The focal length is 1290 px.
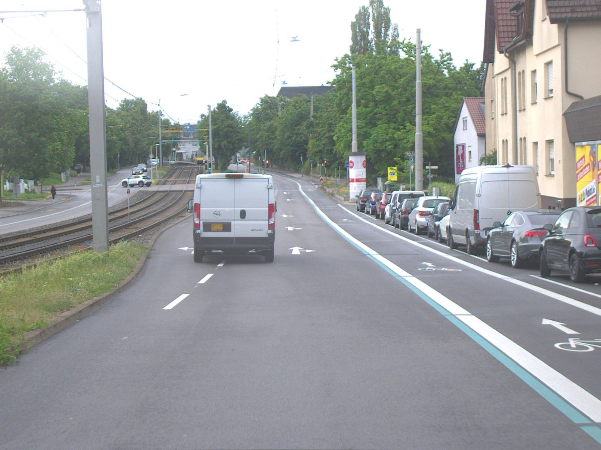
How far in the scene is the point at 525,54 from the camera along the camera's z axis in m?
62.8

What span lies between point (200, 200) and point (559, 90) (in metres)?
27.1

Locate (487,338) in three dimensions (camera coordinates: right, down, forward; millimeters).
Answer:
(2132, 1281, 14704)

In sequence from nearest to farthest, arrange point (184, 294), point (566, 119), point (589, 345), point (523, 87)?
point (589, 345), point (184, 294), point (566, 119), point (523, 87)

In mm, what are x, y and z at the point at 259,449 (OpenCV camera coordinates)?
(-256, 1398, 8069)

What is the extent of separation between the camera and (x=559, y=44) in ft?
172

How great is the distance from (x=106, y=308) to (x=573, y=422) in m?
10.4

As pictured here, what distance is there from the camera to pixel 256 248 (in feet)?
102

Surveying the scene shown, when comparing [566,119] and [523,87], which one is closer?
[566,119]

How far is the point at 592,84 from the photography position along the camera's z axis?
50129 mm

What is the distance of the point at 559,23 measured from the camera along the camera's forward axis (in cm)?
5224

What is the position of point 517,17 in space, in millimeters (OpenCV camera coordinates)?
(10655, -10154, 63498)

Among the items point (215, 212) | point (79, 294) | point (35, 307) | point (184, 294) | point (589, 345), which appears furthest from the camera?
point (215, 212)

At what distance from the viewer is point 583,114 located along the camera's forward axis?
4898cm

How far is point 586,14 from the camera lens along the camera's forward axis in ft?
163

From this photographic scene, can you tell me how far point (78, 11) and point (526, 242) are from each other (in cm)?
1172

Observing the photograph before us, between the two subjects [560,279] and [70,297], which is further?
[560,279]

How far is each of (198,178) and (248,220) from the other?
157cm

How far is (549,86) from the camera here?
58138mm

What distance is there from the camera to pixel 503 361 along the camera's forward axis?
12457mm

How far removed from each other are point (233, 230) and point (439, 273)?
5.56 meters

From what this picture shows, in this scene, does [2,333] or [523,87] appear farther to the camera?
[523,87]

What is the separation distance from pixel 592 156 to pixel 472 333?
34429mm
